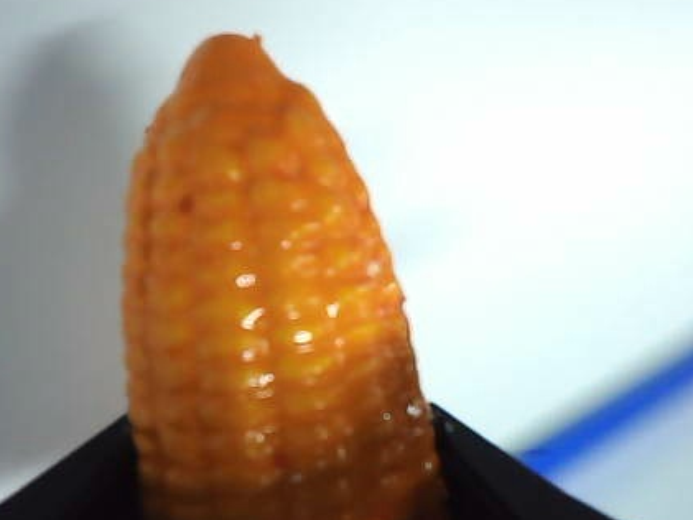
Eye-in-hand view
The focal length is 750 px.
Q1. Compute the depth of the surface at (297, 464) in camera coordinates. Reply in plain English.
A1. The surface at (297, 464) has a depth from the camera of 9.7 cm.

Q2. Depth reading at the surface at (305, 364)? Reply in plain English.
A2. The camera is separated from the surface at (305, 364) by 9.8 cm.

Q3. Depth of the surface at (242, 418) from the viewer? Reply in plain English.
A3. From the lens, the surface at (242, 418) is about 9.7 cm away.

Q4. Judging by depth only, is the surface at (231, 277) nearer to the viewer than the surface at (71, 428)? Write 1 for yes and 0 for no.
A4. 1

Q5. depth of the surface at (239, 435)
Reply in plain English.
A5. From the lens, the surface at (239, 435) is about 9.7 cm away.

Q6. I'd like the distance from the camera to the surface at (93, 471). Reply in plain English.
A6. The distance from the camera to the surface at (93, 471) comes out to 10.0 cm.

